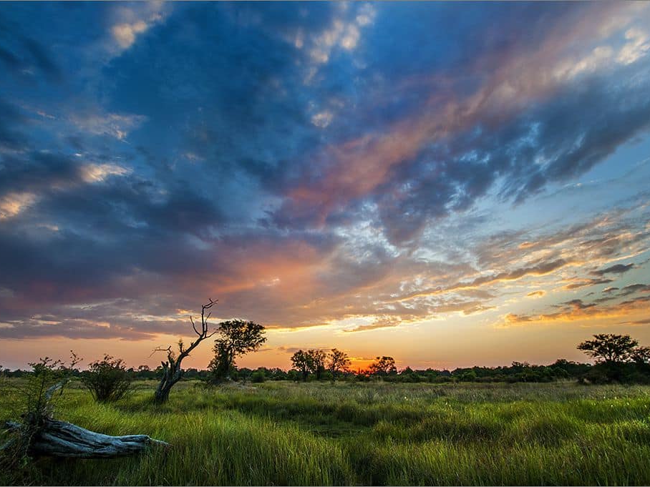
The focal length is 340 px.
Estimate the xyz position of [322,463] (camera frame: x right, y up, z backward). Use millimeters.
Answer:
(-58, -3988, -6068)

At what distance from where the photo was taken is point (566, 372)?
6198cm

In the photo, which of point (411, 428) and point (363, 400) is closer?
point (411, 428)

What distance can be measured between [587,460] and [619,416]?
6.09 meters

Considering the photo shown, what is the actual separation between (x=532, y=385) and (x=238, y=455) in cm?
4395

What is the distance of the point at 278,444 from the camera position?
21.9ft

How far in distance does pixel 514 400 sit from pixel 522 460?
1535 centimetres

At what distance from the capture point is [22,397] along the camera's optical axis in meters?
6.55

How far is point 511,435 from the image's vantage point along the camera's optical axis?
27.6ft

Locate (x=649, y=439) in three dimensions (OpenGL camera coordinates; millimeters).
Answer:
(6790, -4157, -7422)

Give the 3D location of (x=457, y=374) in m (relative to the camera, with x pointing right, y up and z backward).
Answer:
(29.11, -29.50, -76.59)

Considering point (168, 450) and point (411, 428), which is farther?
point (411, 428)

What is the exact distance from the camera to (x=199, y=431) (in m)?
7.57

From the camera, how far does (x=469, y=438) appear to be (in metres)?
8.83

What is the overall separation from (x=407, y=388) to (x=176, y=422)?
28.7m

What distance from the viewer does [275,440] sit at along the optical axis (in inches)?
275

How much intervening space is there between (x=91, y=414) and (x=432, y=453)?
9.28 meters

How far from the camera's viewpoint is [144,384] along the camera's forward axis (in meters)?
38.0

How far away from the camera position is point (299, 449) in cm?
651

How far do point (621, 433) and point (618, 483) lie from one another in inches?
93.2

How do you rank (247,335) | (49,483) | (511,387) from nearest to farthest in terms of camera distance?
(49,483) → (511,387) → (247,335)

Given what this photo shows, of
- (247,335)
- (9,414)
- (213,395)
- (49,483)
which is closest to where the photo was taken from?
(49,483)

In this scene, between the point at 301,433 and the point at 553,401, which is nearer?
the point at 301,433
